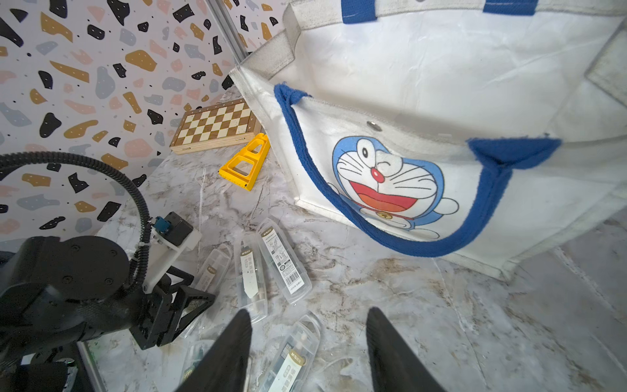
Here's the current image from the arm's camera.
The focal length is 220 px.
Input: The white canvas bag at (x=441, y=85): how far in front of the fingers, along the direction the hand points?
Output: 24.4 cm
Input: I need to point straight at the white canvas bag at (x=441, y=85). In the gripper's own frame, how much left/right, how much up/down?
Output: right by 16.5 cm, then up by 7.9 cm
